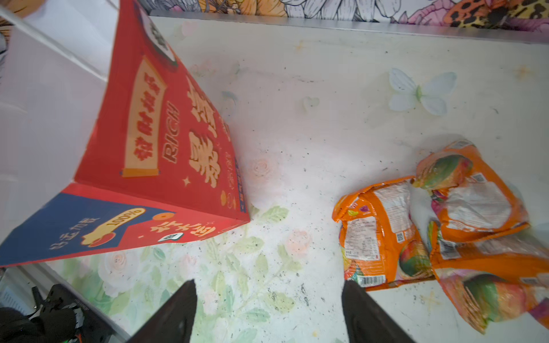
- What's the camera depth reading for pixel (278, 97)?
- 41.0cm
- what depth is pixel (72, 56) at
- 22.0cm
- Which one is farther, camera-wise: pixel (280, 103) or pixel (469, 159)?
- Pixel (280, 103)
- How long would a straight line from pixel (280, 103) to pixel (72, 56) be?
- 31.1cm
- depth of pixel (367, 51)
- 38.2cm
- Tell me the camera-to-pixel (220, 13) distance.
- 53.4cm
